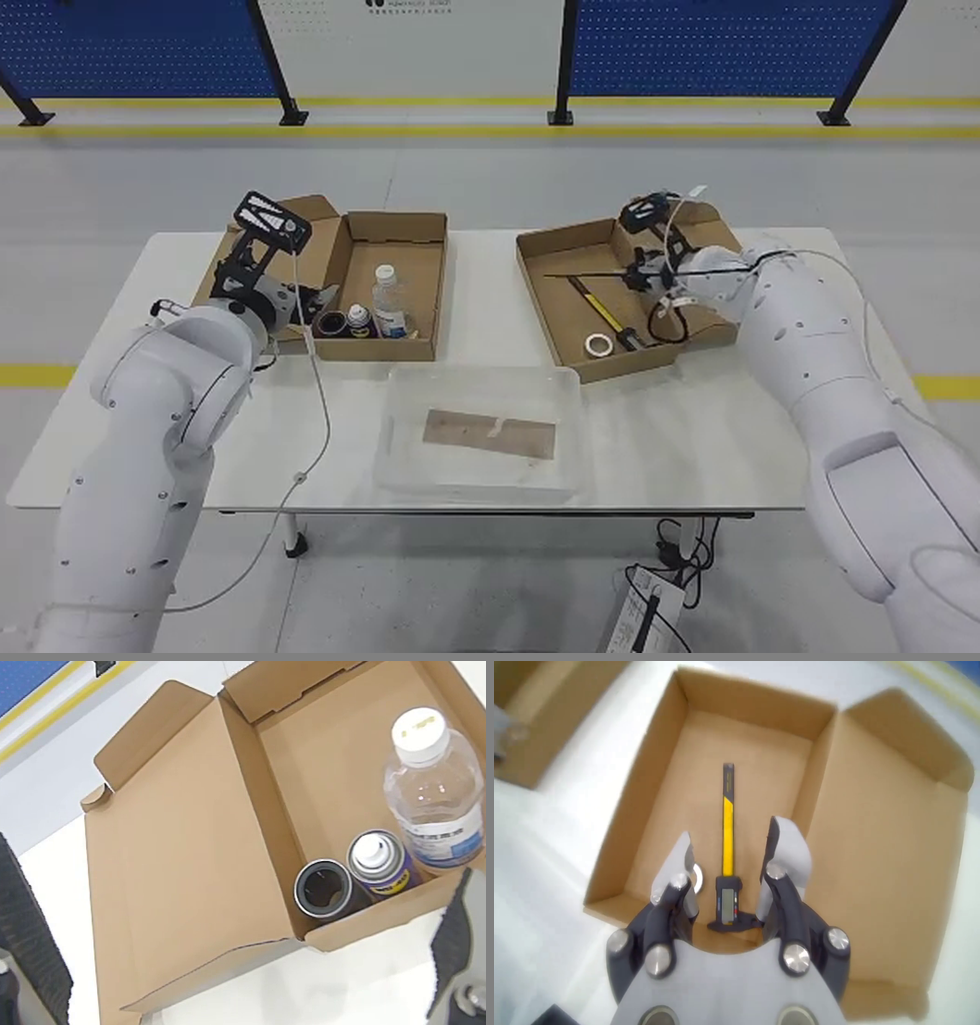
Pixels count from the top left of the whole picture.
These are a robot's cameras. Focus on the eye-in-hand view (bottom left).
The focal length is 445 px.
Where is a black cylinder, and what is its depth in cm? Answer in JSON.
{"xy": [322, 888], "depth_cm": 37.8}
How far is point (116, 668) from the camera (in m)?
2.32
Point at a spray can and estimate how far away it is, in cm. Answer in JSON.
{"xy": [379, 861], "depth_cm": 32.2}
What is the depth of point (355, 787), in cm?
46.6
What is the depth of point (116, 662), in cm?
235.0
